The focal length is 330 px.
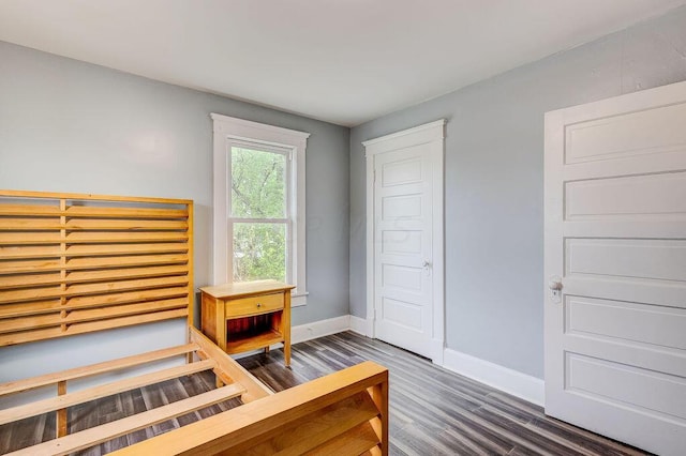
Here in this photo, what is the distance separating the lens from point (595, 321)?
6.64 ft

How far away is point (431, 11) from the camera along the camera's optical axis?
1.85m

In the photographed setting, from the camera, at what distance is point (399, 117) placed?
341 cm

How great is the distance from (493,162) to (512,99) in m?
0.49

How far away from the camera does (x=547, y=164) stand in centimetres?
222

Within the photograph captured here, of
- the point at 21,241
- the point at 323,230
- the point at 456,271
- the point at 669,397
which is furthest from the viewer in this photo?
the point at 323,230

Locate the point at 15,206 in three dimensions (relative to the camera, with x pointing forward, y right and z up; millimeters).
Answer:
(2094, -2091, 140)

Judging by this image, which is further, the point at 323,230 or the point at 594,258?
the point at 323,230

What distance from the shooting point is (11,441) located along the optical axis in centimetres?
193

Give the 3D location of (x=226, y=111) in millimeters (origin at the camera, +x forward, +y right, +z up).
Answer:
(3059, -1085, 1085)

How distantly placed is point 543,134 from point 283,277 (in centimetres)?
265

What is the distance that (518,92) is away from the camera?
2.48 m

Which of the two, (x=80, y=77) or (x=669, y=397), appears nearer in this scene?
(x=669, y=397)

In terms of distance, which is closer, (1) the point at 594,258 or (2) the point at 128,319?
(1) the point at 594,258

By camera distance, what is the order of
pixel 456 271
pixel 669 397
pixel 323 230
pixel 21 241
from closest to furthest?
pixel 669 397
pixel 21 241
pixel 456 271
pixel 323 230

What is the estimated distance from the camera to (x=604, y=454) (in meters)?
1.82

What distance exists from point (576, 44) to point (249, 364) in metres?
3.53

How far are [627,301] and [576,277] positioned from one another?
273 mm

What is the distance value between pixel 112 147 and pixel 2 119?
1.94 feet

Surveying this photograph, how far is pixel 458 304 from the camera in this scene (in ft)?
9.45

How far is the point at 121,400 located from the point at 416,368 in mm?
2316

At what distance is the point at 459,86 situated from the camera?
281 centimetres

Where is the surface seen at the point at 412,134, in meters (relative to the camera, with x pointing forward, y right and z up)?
(3.24, 0.68, 0.93)
